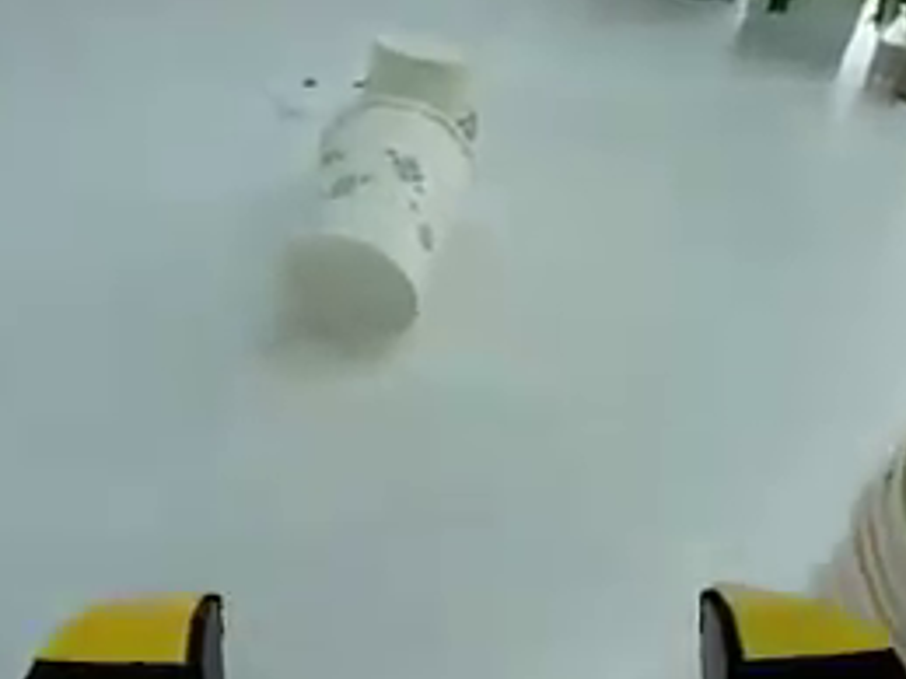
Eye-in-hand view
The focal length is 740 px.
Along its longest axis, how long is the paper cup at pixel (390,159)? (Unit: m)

0.104 metres

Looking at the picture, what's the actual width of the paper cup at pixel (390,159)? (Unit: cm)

4.9 centimetres

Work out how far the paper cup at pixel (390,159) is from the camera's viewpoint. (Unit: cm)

29.1 centimetres

